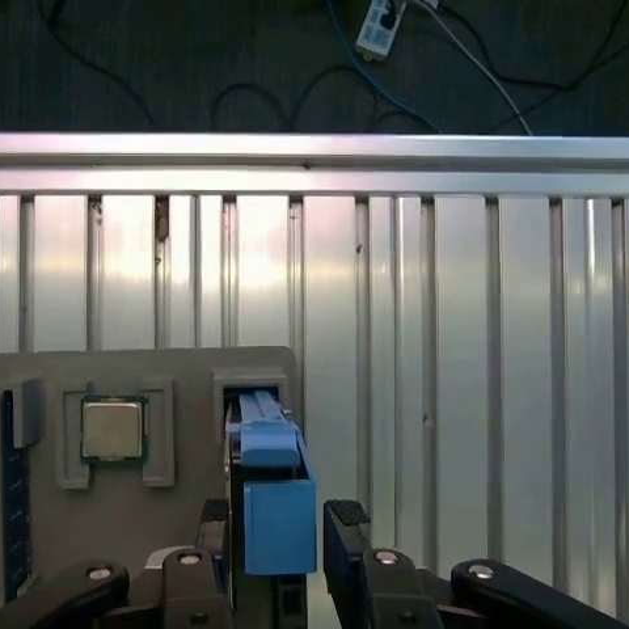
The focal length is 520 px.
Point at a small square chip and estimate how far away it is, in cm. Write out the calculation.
Pixel: (113, 429)
Edges: (113, 399), (113, 460)
Size in the image = 460 - 399 = 61 px
Actual size ≈ 3.4 cm
Depth = focal length * actual size / size in the image = 520 * 3.4 / 61 = 29.0 cm
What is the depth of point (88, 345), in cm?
30.6
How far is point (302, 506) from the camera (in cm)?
14.8
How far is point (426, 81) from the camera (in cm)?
116.7
